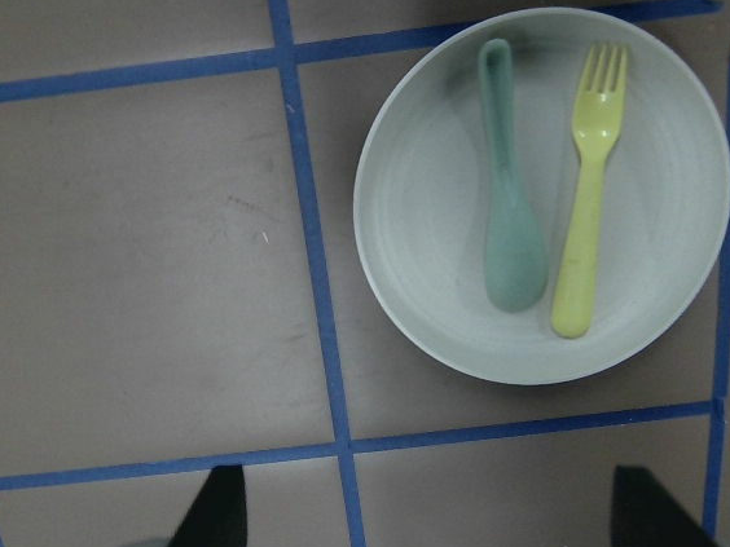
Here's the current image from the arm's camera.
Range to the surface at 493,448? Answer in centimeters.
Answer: 39.0 centimeters.
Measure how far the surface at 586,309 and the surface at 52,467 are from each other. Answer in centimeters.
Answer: 34.7 centimeters.
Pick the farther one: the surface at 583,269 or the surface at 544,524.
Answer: The surface at 544,524.
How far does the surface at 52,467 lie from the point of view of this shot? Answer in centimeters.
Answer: 38.9 centimeters.
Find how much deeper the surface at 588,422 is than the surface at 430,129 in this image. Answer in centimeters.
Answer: 5.2 centimeters.
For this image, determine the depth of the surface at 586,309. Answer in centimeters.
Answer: 34.4 centimeters.
